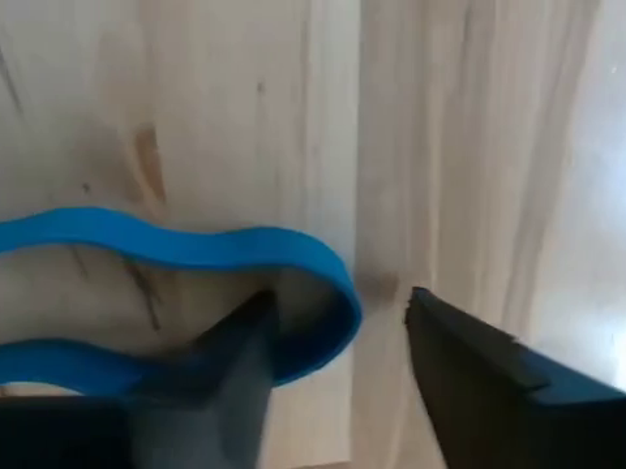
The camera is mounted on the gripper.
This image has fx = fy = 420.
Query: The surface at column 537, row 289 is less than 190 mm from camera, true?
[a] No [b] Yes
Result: [b]
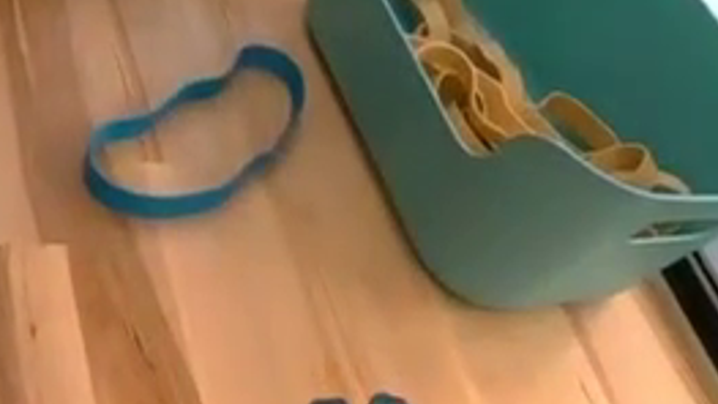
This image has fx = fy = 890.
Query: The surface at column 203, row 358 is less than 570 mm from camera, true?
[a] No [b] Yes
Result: [b]
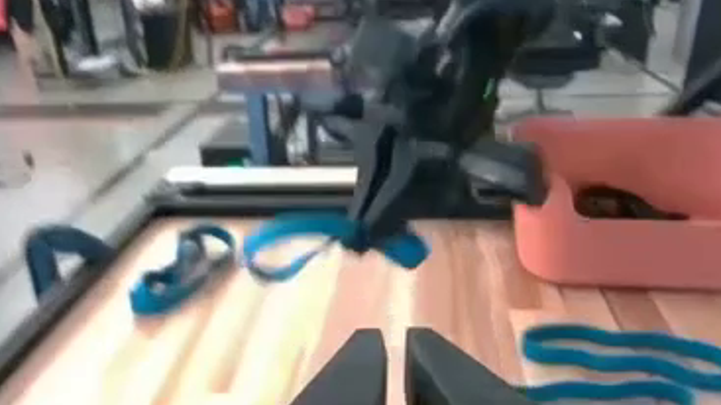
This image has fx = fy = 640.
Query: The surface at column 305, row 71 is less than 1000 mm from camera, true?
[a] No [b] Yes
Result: [a]
